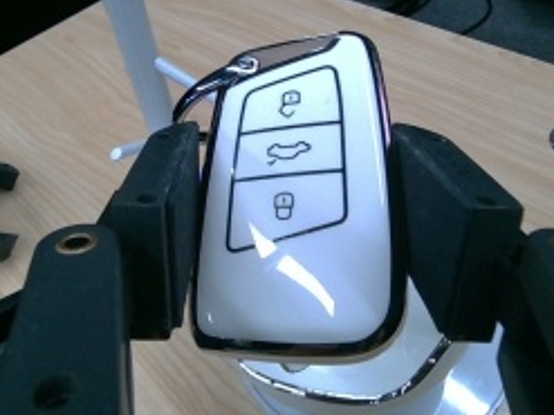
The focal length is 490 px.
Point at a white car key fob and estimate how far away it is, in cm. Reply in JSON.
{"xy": [299, 272], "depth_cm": 9.1}
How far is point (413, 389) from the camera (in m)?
0.195
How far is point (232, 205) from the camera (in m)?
0.103
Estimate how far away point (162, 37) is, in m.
0.547
